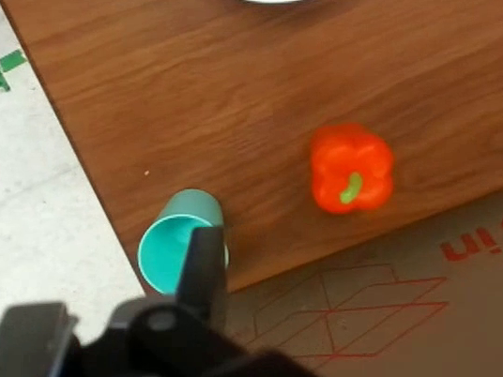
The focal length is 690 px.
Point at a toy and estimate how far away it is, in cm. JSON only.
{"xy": [352, 154], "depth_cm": 37.2}
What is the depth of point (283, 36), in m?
0.414
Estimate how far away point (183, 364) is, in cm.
10.3
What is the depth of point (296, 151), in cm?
43.5
